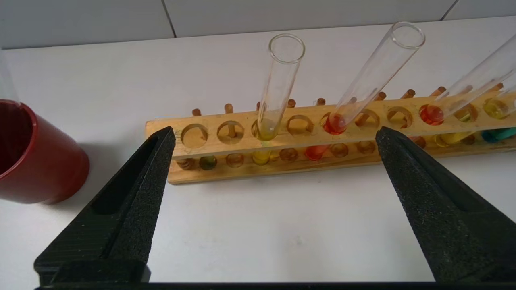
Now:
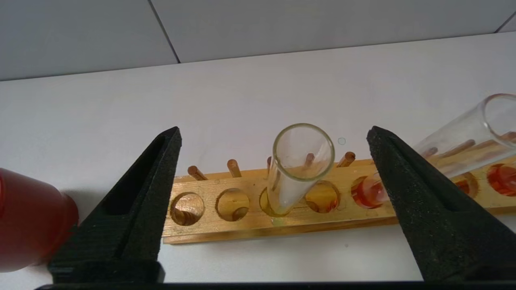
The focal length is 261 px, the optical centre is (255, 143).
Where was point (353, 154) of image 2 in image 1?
[323, 100]
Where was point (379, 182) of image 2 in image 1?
[340, 115]
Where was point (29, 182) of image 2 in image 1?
[53, 125]
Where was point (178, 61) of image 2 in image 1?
[175, 36]
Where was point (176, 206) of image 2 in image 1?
[185, 136]
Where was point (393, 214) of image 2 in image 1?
[352, 138]
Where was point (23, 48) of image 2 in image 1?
[35, 17]
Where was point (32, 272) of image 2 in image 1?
[47, 209]
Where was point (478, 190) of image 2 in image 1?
[412, 121]
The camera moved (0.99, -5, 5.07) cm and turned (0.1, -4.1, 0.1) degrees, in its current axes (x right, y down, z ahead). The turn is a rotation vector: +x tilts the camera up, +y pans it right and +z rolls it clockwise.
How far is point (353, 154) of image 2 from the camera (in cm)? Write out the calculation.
In image 1: (323, 100)
Lens distortion: small
With the camera's turn undone = (323, 100) rotated by (-0.1, 4.1, -0.1) degrees = (343, 99)
Shift in y = 99 − 154 = -55 px
Pixels from centre = 99 − 143 = -44 px
Depth = (focal length × move down − pixels from centre × move ahead) ÷ shift = (261 × (-5) − (-44) × 5.07) ÷ (-55) = (-1305 − (-223.08)) ÷ (-55) = -1081.92 ÷ (-55) = 19.7 cm
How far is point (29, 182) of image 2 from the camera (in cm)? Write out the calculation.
In image 1: (53, 125)
Lens distortion: small
With the camera's turn undone = (53, 125) rotated by (-0.1, 4.1, -0.1) degrees = (81, 127)
Shift in y = 127 − 182 = -55 px
Pixels from centre = 127 − 143 = -16 px
Depth = (focal length × move down − pixels from centre × move ahead) ÷ shift = (261 × (-5) − (-16) × 5.07) ÷ (-55) = (-1305 − (-81.12)) ÷ (-55) = -1223.88 ÷ (-55) = 22.3 cm
